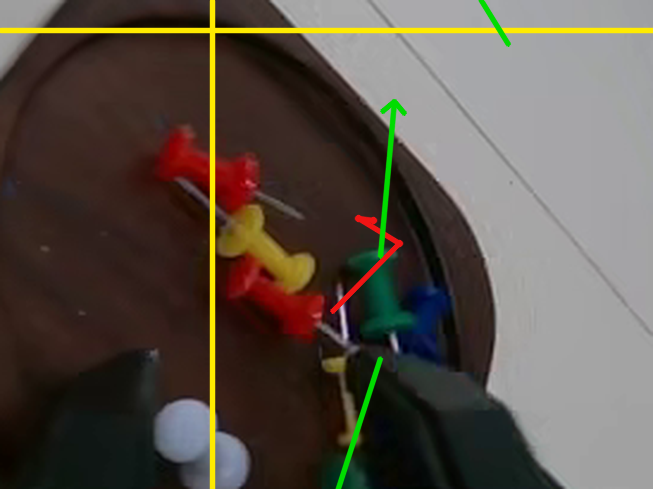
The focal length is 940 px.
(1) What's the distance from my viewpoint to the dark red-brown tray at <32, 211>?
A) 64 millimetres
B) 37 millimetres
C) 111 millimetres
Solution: C
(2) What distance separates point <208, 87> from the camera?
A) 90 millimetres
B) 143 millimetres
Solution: B
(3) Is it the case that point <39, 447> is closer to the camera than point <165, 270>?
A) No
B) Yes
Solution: B
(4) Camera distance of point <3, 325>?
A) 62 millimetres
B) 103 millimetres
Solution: B
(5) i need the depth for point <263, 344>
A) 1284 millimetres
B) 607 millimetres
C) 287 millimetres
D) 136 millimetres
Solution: D
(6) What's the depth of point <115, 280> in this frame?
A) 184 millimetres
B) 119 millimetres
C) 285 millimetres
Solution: B
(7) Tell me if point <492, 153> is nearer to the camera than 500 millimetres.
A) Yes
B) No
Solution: A
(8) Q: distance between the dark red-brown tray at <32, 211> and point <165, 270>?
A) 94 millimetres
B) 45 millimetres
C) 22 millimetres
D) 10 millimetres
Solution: C
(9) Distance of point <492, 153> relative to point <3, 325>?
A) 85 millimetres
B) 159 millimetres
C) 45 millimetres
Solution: B
